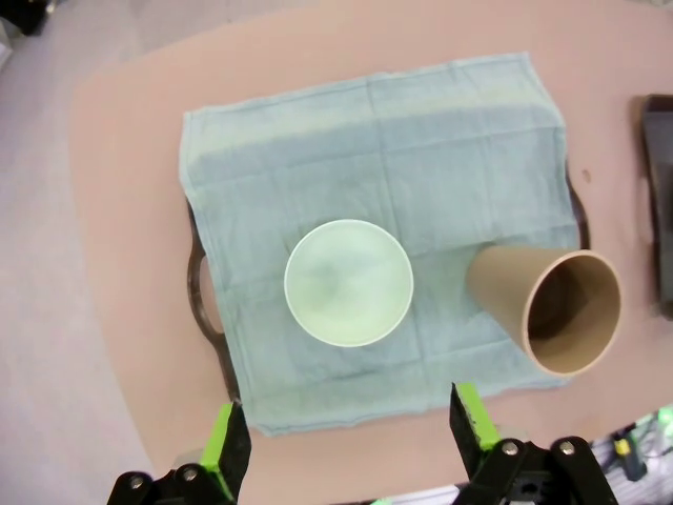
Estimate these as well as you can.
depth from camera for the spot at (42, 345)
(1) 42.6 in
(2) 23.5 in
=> 1
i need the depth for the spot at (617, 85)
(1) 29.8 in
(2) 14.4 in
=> 2
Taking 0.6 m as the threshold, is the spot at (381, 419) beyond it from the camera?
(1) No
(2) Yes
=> 1
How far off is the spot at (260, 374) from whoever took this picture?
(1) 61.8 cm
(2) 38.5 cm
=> 2
